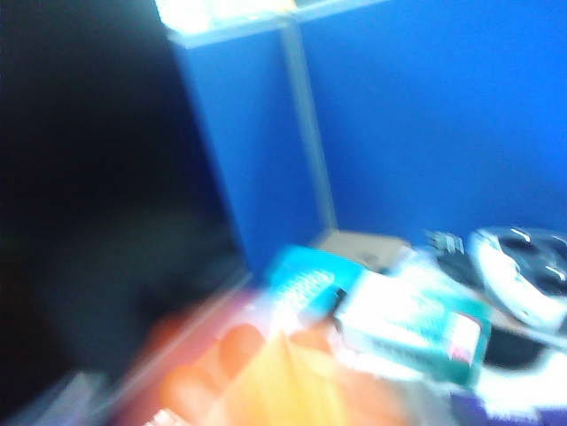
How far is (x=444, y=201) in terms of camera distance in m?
0.674

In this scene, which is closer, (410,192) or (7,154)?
(7,154)

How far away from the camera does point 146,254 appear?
36.9 centimetres

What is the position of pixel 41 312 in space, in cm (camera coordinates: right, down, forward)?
(-18.5, 7.3, 29.9)

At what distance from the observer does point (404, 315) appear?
488 mm

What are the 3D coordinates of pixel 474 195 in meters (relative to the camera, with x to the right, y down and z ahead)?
(0.289, -0.029, 0.636)

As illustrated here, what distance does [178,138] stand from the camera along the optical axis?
0.386m

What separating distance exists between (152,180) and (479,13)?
18.04 inches

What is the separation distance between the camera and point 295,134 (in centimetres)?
76.0

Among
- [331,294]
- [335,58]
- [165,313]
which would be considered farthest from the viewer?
[335,58]

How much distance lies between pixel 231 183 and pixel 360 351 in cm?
31.3

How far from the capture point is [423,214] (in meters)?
0.713

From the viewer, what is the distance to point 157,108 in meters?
0.364

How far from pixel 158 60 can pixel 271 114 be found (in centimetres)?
34.9

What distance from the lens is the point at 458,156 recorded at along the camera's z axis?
62.3 cm

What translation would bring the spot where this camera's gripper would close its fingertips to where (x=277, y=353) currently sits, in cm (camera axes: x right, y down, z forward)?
(0.2, 3.5, 11.7)

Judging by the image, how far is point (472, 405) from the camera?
41.9 cm

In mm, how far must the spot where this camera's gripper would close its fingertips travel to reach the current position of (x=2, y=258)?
261

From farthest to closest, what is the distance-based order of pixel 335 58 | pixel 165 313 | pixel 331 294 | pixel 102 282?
pixel 335 58
pixel 331 294
pixel 165 313
pixel 102 282

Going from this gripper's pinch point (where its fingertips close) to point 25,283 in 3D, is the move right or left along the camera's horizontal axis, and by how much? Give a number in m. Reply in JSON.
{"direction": "left", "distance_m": 0.181}

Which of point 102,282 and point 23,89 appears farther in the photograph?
point 102,282

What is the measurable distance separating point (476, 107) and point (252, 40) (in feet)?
1.149

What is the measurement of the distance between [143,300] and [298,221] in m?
0.454

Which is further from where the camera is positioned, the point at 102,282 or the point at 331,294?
the point at 331,294

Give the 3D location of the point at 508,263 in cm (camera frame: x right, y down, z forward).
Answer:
(27.8, 6.3, 51.6)

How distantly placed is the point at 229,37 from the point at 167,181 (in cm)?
31.4

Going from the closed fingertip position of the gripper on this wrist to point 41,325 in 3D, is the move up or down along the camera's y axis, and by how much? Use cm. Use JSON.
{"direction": "down", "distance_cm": 4.5}
